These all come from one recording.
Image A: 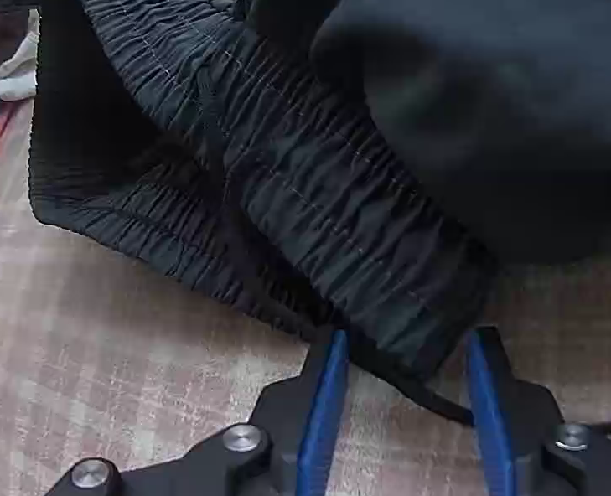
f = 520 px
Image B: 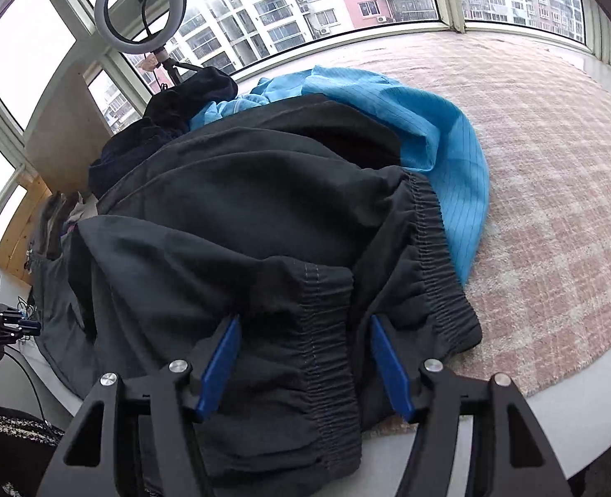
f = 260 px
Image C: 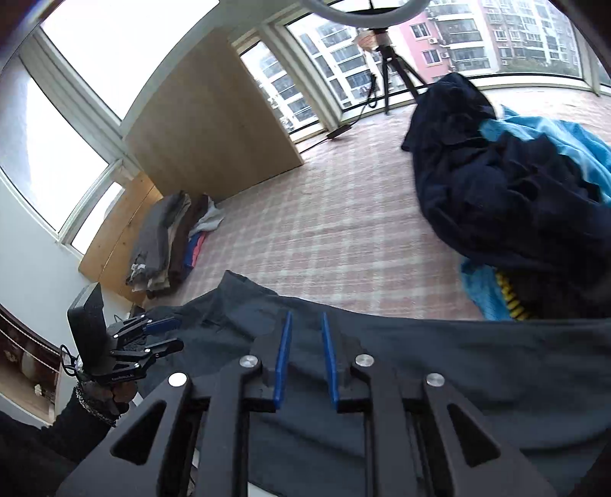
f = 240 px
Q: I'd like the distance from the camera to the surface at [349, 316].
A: 24 cm
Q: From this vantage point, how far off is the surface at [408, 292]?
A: 23 cm
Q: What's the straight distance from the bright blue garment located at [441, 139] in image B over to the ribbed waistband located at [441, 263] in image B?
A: 13 cm
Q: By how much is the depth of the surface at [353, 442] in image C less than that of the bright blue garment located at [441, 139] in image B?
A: 3 cm
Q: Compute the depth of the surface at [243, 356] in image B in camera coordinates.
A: 11 cm
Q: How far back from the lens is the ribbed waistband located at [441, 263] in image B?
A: 12 cm
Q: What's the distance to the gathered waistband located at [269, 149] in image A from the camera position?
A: 15 cm
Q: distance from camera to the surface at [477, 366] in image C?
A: 15 cm
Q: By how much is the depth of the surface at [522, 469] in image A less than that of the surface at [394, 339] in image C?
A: 14 cm
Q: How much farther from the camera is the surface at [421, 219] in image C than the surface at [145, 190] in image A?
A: 6 cm
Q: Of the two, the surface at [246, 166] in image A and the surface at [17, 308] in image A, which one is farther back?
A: the surface at [17, 308] in image A
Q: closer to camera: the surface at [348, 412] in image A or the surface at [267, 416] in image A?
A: the surface at [267, 416] in image A
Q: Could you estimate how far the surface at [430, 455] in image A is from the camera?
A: 14 cm
